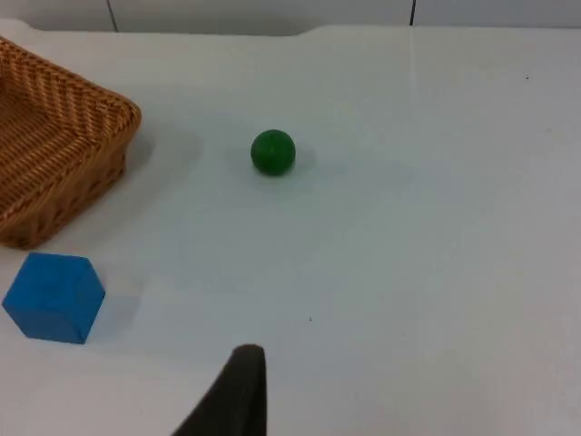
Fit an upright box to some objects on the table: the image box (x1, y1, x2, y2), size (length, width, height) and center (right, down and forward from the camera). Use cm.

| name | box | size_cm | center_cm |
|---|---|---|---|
| blue cube | [3, 253, 105, 343] | [5.0, 4.7, 5.6] | [-17.9, 6.5, 43.1] |
| green ball | [251, 130, 296, 176] | [3.9, 3.6, 3.8] | [-1.6, -5.8, 54.7] |

